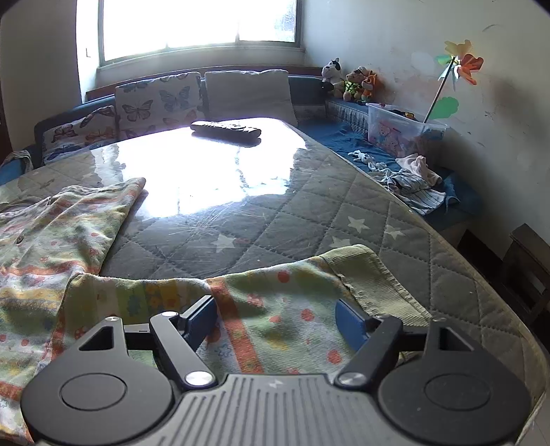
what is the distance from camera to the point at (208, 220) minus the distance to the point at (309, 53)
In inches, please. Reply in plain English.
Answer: Looks like -80.9 in.
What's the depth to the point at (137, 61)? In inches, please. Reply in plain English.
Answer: It's about 74.5 in away.
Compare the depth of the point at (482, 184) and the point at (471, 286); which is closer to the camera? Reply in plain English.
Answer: That's the point at (471, 286).
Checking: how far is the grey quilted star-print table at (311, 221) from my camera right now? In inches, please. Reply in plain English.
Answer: It's 10.1 in away.
